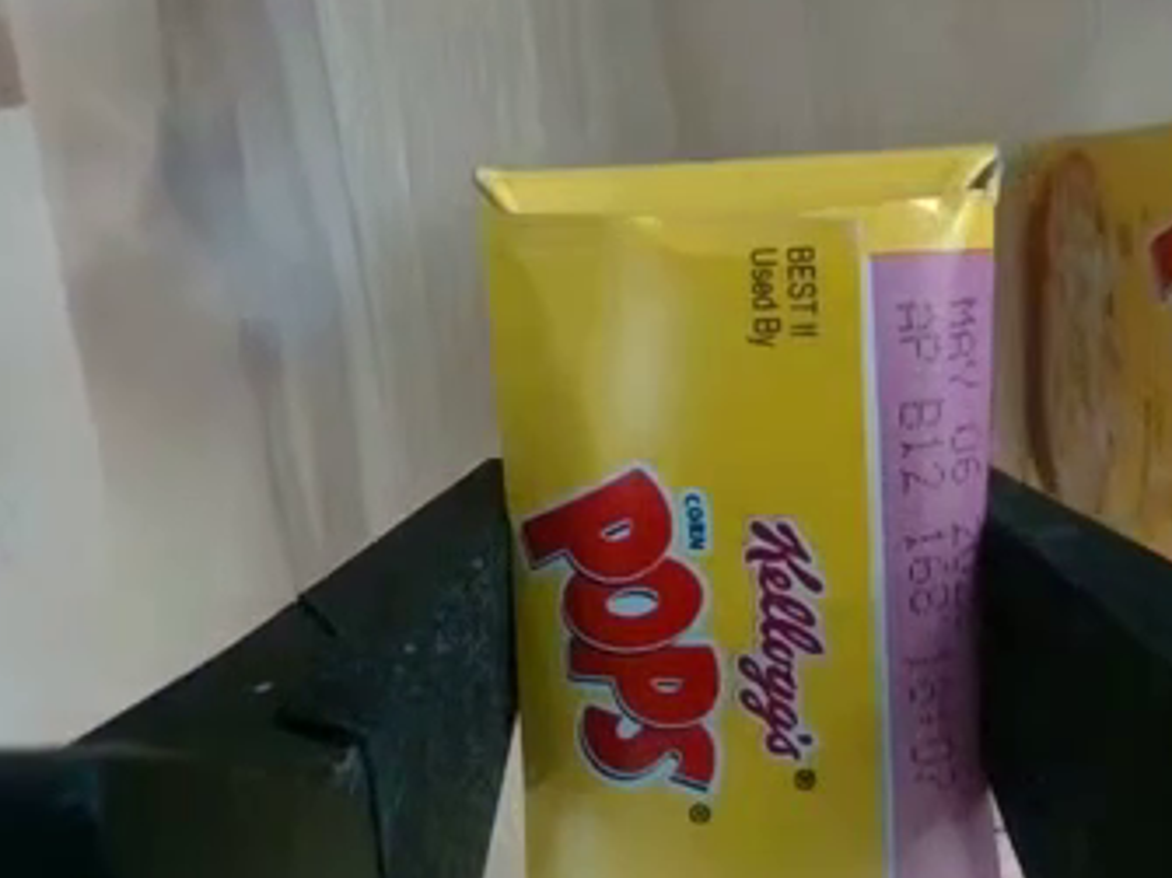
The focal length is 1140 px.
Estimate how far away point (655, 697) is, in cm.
8.8
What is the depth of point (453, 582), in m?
0.078
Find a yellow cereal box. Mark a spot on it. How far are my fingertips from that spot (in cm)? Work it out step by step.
Where the fingertips would meet: pixel (766, 518), depth ≈ 10.9 cm
Yellow cereal box: pixel (746, 620), depth ≈ 8.7 cm
Ahead = object depth - fingertip depth = 8.7 - 10.9 = -2.2 cm
Right of the fingertips ≈ -0.4 cm
Down from the fingertips ≈ 0.4 cm
Total distance = √(ahead² + right² + down²) = √((-2.2)² + (-0.4)² + 0.4²) = 2.3 cm
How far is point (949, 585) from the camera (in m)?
0.089
